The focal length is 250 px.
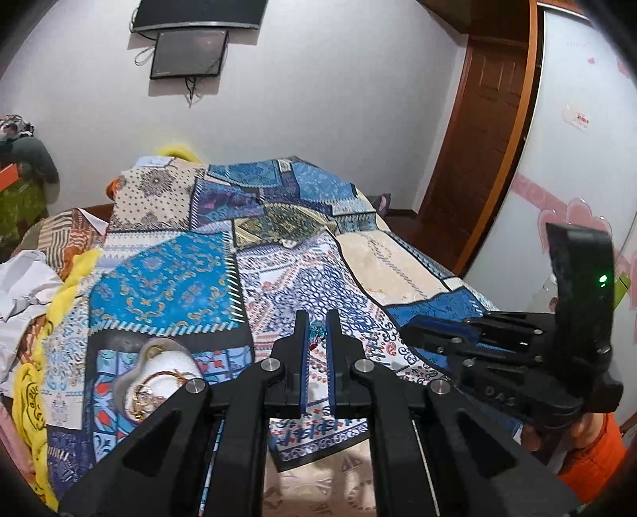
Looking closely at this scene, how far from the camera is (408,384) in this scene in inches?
2.76

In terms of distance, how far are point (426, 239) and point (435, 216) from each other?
9.30 inches

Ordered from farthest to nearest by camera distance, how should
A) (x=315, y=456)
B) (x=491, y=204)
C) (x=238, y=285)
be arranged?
(x=491, y=204) > (x=238, y=285) > (x=315, y=456)

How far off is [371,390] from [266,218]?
19.14 inches

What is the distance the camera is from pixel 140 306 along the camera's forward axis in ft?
0.802

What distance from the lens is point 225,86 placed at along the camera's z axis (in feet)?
3.465

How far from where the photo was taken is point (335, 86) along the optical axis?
4.289 feet

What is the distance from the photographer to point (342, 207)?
726mm

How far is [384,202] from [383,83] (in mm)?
908

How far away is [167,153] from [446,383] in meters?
1.559

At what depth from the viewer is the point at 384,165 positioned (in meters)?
1.867

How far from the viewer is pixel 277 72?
1.120 meters

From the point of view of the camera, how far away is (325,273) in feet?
1.034

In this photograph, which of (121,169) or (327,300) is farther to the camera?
(121,169)

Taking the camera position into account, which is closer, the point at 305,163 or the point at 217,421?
the point at 217,421

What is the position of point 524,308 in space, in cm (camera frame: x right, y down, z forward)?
(101.1, 25.7, 87.0)

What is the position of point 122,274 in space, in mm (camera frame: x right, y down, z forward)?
(-276, 25, 261)

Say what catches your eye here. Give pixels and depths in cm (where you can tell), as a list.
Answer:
- patterned bedspread (223, 278): 31.9 cm
- dark screen (186, 52)
- wooden door (473, 131): 152.3 cm
